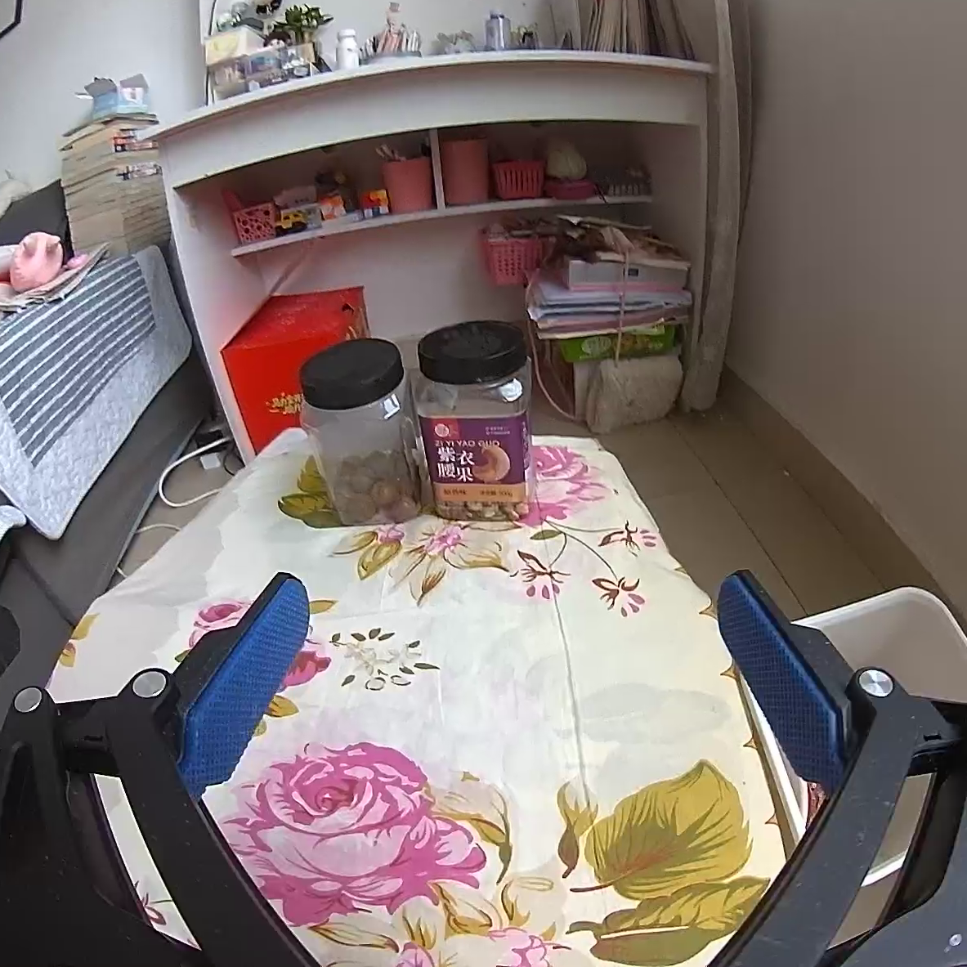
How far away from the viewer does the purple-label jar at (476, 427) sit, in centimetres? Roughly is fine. Approximately 42cm.
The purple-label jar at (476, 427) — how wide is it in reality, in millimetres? Probably around 94mm.
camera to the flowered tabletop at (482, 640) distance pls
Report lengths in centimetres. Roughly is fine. Depth: 36cm.
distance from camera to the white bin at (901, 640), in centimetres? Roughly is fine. It's 35cm away.
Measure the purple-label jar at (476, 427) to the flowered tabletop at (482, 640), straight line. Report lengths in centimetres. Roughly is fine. About 17cm apart.
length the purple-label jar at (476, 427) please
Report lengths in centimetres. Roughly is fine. Probably 19cm.
